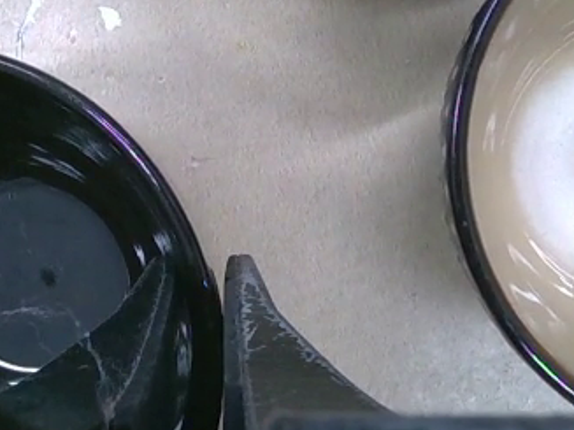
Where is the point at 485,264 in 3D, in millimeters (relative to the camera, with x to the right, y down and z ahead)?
(35, 9, 126)

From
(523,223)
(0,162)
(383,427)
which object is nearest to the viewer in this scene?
(383,427)

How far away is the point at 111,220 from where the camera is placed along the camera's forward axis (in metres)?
0.166

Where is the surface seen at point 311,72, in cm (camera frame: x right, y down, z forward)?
(0.6, -3.8, 18.3)

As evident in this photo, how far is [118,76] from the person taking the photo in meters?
0.182

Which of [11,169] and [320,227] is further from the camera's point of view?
[320,227]

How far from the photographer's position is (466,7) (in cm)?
18.3

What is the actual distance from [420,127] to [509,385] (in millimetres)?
72

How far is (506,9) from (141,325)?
0.286 ft

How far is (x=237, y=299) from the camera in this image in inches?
4.51

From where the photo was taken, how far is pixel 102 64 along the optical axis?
182mm

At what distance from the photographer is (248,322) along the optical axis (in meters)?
0.103

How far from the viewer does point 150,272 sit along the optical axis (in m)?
0.127

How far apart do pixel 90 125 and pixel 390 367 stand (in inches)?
4.28

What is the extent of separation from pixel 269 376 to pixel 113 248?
9.5cm

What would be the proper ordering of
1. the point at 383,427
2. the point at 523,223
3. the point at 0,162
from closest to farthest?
the point at 383,427 → the point at 0,162 → the point at 523,223

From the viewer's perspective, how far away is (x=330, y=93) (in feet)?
0.601

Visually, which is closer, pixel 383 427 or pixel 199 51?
pixel 383 427

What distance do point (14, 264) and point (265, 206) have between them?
6.6cm

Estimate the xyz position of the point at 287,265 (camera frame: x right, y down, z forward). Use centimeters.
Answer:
(0.0, 1.3, 18.6)

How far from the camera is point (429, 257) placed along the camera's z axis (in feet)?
0.610

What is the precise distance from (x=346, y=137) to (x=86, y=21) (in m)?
0.078
